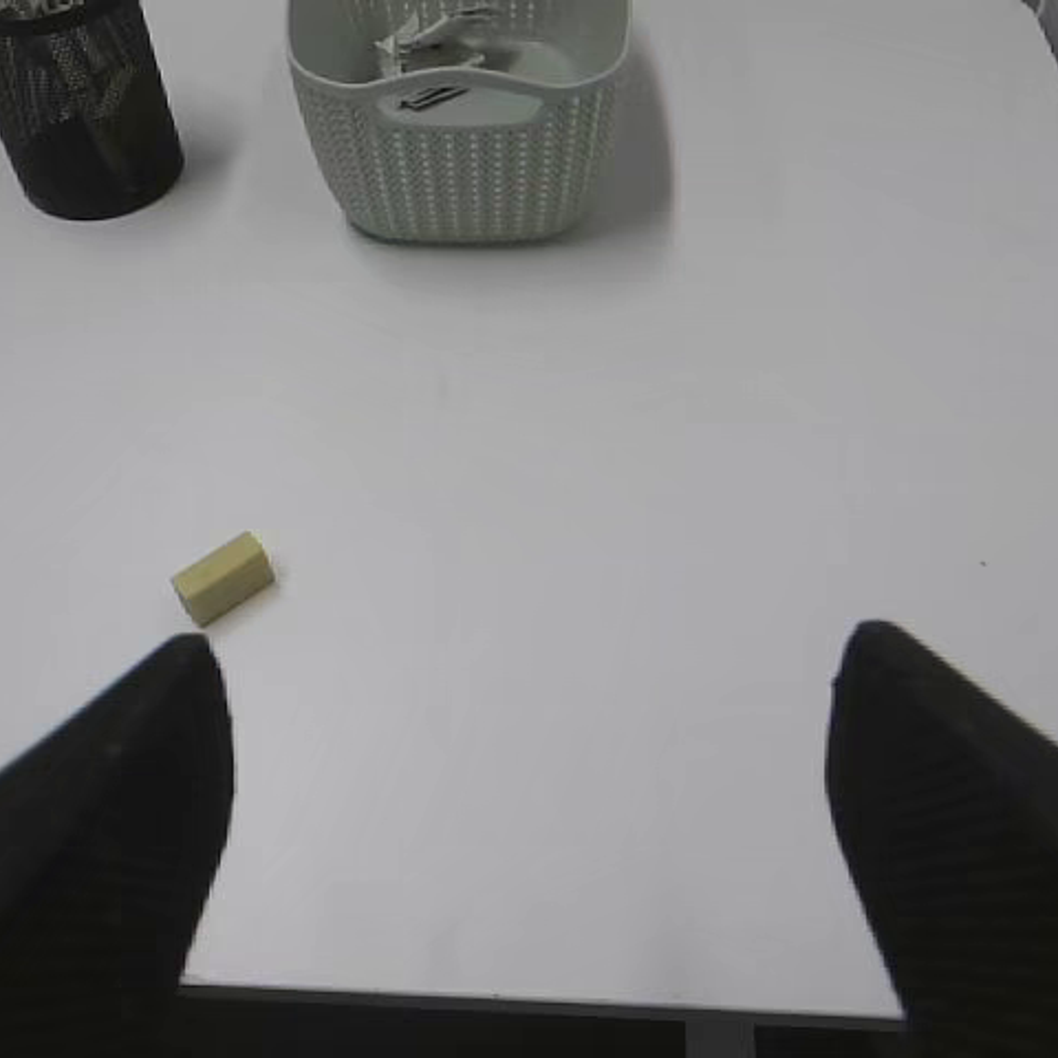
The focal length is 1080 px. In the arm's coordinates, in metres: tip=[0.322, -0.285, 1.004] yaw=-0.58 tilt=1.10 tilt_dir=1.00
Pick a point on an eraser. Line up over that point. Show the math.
Eraser: pixel (221, 576)
Going straight down, the gripper lands: below the picture
Offset right in the picture ≈ -0.105 m
Offset up in the picture ≈ 0.151 m
Picture right, in the arm's axes = (cos(yaw), sin(yaw)) = (cos(-0.58), sin(-0.58)) = (0.836, -0.548)
Picture up, in the arm's axes = (-sin(yaw), cos(yaw)) = (0.548, 0.836)
Move = offset right * picture right + offset up * picture up = -0.105 * (0.836, -0.548) + 0.151 * (0.548, 0.836) = (-0.005, 0.184) m
Target = tip + move = (0.322, -0.285) + (-0.005, 0.184) = (0.317, -0.101) m
Length of the move = sqrt((-0.005)^2 + 0.184^2) = 0.184 m
Lined up to begin with (within 0.02 m)? 0.184 >= 0.02, so no
